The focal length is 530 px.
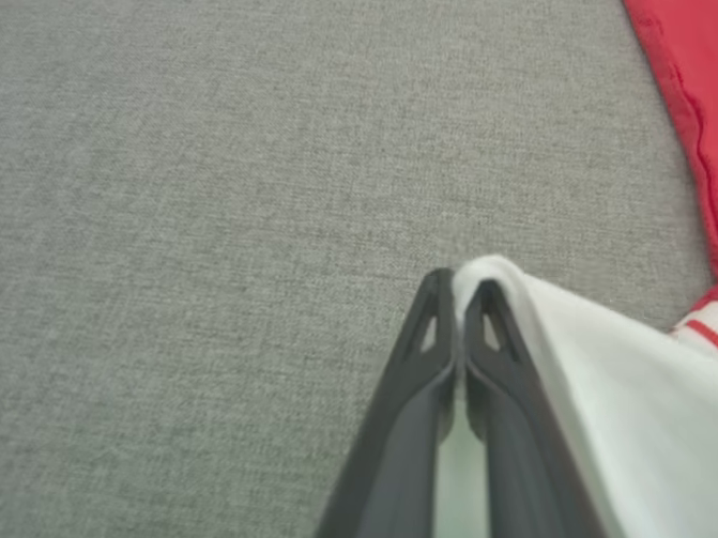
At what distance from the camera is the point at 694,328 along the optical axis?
116mm

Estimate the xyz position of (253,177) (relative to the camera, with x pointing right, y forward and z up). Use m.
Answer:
(-0.032, 0.165, 0.028)

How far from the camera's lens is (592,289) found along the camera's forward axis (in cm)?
13.5

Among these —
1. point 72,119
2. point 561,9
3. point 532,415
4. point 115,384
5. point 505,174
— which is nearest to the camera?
point 532,415

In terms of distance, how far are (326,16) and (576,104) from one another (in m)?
0.108

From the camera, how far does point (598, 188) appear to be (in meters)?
0.154

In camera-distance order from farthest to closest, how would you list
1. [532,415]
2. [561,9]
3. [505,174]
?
[561,9], [505,174], [532,415]

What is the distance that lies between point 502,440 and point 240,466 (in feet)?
0.233

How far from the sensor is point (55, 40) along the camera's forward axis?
21.4 centimetres

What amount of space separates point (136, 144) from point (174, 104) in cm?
2.2

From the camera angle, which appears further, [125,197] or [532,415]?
[125,197]

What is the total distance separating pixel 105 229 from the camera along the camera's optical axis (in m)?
0.156

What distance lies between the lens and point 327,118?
178 mm

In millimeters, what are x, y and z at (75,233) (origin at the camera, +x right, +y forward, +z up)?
(-78, 156, 10)

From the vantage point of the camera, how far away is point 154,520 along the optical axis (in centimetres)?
11.6

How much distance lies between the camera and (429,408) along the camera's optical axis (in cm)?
7.1

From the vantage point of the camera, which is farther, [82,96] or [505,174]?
[82,96]

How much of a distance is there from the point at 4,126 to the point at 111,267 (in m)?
0.077

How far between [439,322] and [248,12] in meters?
0.185

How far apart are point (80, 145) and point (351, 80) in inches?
3.55

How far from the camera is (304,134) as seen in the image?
17.5cm

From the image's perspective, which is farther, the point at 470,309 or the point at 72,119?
the point at 72,119

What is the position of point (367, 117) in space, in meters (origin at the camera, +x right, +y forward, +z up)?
(0.003, 0.178, 0.052)
